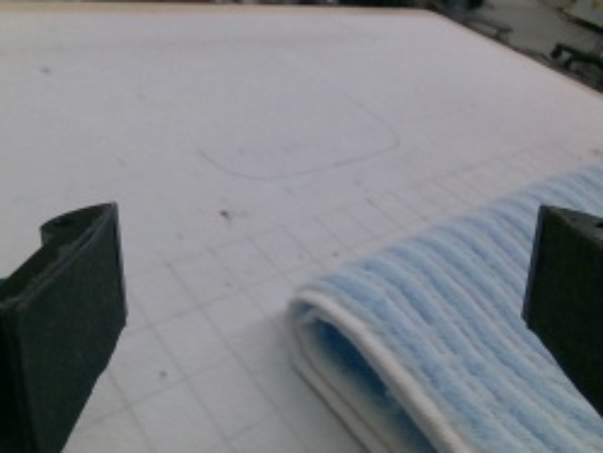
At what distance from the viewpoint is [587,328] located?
85 mm

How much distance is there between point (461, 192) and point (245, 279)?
160mm

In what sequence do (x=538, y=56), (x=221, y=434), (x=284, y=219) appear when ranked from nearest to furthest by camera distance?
1. (x=221, y=434)
2. (x=284, y=219)
3. (x=538, y=56)

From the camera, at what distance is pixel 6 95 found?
10.24 inches

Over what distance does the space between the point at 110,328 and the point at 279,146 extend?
0.711ft

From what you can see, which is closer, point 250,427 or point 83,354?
point 83,354

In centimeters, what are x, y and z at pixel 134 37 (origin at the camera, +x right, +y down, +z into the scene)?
(-11.9, -13.5, 36.3)

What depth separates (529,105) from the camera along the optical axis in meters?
0.473

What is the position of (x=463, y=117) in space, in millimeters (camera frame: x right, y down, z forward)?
(124, -84, 407)

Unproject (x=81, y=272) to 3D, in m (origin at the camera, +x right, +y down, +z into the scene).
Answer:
(-0.033, 0.007, 0.078)

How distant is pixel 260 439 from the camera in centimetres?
15.6

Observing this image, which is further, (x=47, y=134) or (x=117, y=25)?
(x=117, y=25)

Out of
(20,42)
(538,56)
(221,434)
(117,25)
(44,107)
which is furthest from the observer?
(538,56)

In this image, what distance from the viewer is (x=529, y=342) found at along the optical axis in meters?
0.209

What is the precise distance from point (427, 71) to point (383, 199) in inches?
9.43

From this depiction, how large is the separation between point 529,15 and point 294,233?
15.844 feet

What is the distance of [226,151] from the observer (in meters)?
0.275

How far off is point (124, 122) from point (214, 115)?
0.055m

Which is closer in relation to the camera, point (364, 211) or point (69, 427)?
point (69, 427)

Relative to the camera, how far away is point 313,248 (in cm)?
23.2

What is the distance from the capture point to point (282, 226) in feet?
0.782

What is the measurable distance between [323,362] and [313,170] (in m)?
0.132

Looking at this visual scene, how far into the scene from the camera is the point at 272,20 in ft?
1.560
